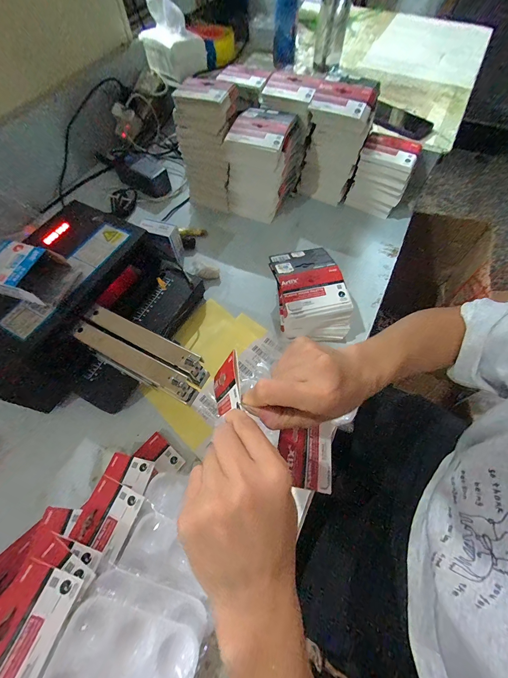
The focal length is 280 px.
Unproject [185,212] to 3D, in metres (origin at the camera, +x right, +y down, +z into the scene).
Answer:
(-0.156, -0.286, 0.626)

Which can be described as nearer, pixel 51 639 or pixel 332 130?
pixel 51 639

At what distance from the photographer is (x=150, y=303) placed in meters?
0.464

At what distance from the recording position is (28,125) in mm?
558

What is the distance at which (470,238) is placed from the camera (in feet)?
2.773

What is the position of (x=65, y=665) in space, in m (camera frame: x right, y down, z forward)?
(-0.165, 0.285, 0.241)

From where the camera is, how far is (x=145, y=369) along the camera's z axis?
1.126 feet

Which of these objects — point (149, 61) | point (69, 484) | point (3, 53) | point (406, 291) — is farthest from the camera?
point (406, 291)

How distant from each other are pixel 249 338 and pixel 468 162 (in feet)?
2.152

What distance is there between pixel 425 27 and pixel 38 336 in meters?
1.337

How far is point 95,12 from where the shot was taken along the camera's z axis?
58.4cm

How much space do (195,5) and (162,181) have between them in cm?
48.7

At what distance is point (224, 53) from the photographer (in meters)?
0.749

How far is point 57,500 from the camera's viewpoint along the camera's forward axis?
38.7 cm

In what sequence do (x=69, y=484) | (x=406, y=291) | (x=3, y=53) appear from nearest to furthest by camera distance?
(x=69, y=484) < (x=3, y=53) < (x=406, y=291)

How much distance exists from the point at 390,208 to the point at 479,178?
29.9cm

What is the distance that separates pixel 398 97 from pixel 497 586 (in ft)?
3.121

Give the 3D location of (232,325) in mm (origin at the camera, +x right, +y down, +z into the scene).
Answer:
(-39, -25, 495)

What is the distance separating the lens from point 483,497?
0.246 m

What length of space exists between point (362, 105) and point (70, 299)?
0.584m

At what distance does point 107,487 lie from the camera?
342 millimetres

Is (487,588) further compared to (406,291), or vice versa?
(406,291)

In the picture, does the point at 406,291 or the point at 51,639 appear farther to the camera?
the point at 406,291
